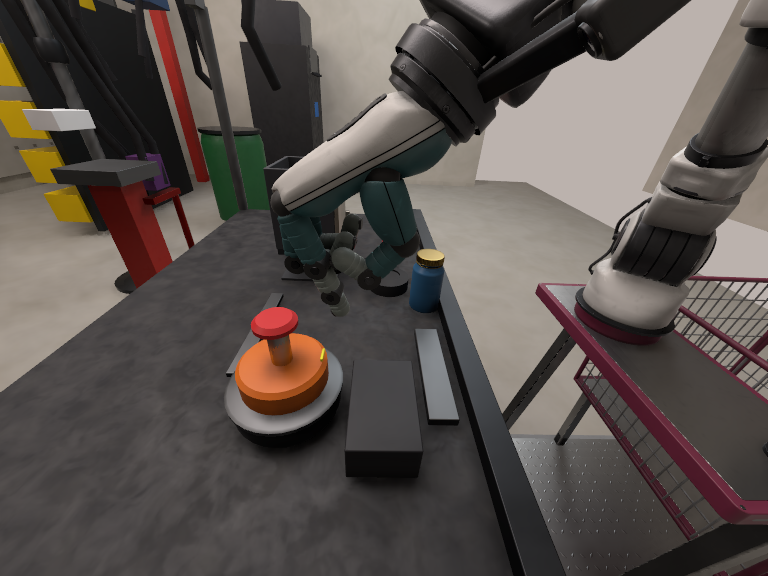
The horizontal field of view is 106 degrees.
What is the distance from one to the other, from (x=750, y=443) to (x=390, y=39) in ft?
18.454

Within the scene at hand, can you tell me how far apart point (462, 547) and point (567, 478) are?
1.006 m

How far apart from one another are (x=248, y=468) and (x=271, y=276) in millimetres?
485

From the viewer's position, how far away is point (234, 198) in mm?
3117

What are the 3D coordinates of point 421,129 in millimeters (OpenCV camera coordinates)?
(19, -81, 149)

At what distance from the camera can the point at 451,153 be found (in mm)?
5231

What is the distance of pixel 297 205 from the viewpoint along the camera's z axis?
163 millimetres

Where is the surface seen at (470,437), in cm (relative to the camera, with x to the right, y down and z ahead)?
(12.2, 21.1, 40.9)

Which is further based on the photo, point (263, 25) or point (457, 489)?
point (263, 25)

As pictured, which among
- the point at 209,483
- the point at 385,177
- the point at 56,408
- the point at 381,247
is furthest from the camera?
the point at 56,408

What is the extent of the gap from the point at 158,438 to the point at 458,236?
3.277m

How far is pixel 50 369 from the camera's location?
1.556 feet

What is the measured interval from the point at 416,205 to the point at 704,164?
13.320 ft

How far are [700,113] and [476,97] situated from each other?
25.337ft

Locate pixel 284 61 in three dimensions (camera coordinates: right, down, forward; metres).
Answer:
(-1.217, -2.770, 3.552)

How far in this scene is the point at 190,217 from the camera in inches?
136.42

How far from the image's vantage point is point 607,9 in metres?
0.084

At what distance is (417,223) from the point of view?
1062mm

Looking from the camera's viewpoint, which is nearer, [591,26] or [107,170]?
[591,26]

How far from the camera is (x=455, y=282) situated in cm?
245.7

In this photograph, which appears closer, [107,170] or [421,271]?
[421,271]

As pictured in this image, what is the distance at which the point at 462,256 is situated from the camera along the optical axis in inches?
114.08

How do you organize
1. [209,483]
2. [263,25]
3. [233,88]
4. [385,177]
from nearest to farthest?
[385,177], [209,483], [263,25], [233,88]
